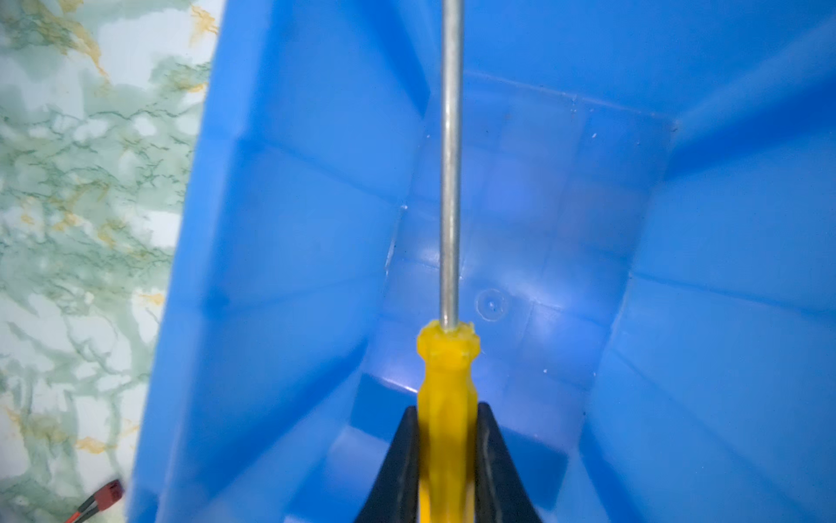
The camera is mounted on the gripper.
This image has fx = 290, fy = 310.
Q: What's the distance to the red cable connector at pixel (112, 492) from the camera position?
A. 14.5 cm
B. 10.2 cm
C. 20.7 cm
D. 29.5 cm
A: C.
